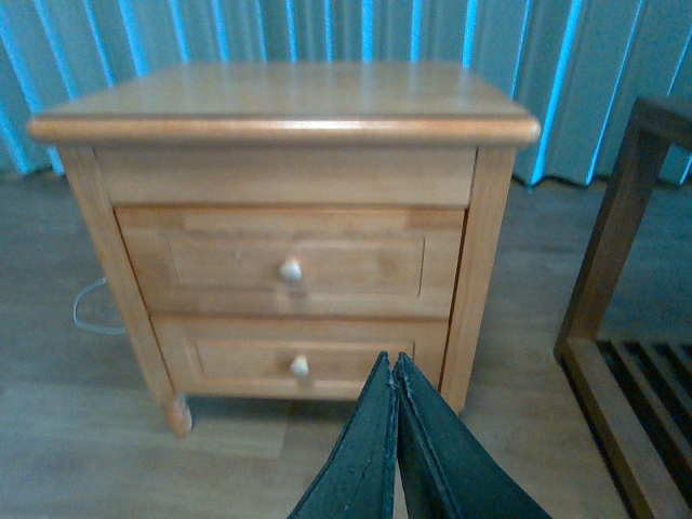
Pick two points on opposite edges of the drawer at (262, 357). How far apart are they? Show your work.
Actual size ≈ 36.9 cm
Edges: (164, 355), (441, 361)
Size in pixels = √((441 − 164)² + (361 − 355)²) = 277 px
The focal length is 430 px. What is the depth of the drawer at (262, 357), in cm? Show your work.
Distance = focal length × actual size / size in pixels = 430 × 36.9 / 277 = 57.3 cm
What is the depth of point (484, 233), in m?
0.45
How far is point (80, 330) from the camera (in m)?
0.92
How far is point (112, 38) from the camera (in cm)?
127.4
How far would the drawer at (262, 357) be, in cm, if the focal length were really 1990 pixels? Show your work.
Distance = focal length × actual size / size in pixels = 1990 × 36.9 / 277 = 265.1 cm
